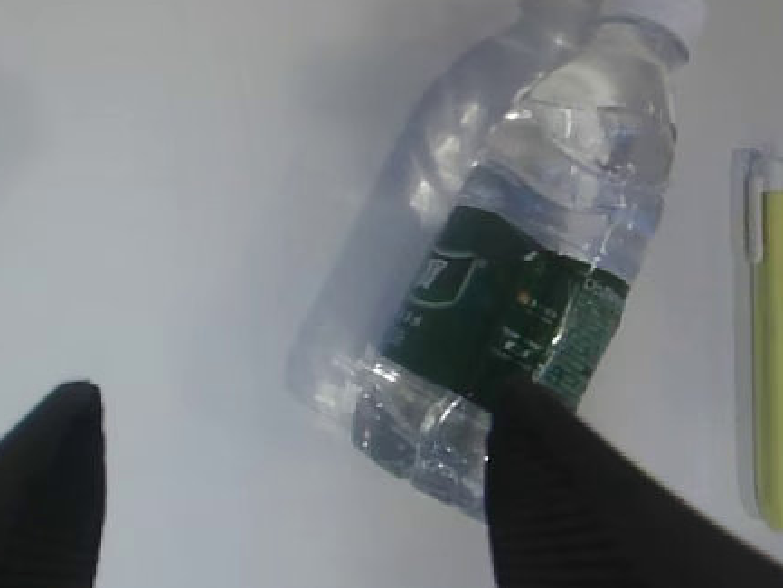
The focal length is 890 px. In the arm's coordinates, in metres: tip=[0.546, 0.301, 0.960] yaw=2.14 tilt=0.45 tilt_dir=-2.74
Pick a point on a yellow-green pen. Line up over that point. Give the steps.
Yellow-green pen: at (771, 230)
Spot straight below the gripper: (242, 342)
Error right in the picture ≈ 0.183 m
Error up in the picture ≈ 0.041 m
Picture right, in the arm's axes = (cos(yaw), sin(yaw)) = (cos(2.14), sin(2.14)) = (-0.539, 0.842)
Picture up, in the arm's axes = (-sin(yaw), cos(yaw)) = (-0.842, -0.539)
Move = error right * picture right + error up * picture up = 0.183 * (-0.539, 0.842) + 0.041 * (-0.842, -0.539) = (-0.133, 0.132) m
Target = tip + move = (0.546, 0.301) + (-0.133, 0.132) = (0.413, 0.433) m
Distance to move = sqrt((-0.133)^2 + 0.132^2) = 0.187 m
Already lined up (within 0.02 m)? 0.187 >= 0.02, so no
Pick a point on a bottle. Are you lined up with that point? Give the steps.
Bottle: at (525, 275)
Spot straight below the gripper: (242, 342)
Error right in the picture ≈ 0.079 m
Error up in the picture ≈ 0.025 m
Picture right, in the arm's axes = (cos(yaw), sin(yaw)) = (cos(2.14), sin(2.14)) = (-0.539, 0.842)
Picture up, in the arm's axes = (-sin(yaw), cos(yaw)) = (-0.842, -0.539)
Move = error right * picture right + error up * picture up = 0.079 * (-0.539, 0.842) + 0.025 * (-0.842, -0.539) = (-0.064, 0.053) m
Target = tip + move = (0.546, 0.301) + (-0.064, 0.053) = (0.482, 0.354) m
Distance to move = sqrt((-0.064)^2 + 0.053^2) = 0.083 m
Lined up (within 0.02 m)? 0.083 >= 0.02, so no
